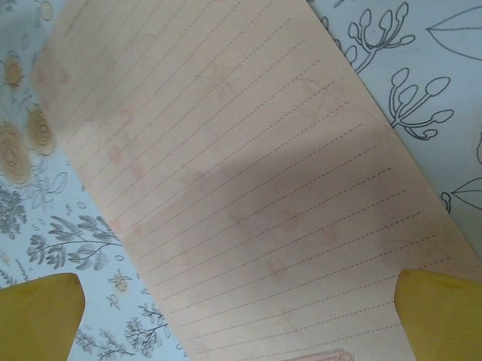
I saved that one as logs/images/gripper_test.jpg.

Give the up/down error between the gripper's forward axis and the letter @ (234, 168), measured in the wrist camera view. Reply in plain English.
Approximately 19 millimetres up.
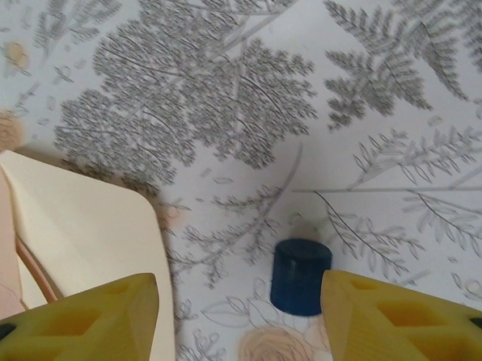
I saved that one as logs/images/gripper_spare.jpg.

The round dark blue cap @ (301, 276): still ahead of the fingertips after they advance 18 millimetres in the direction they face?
yes
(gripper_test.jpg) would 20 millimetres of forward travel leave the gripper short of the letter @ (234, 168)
yes
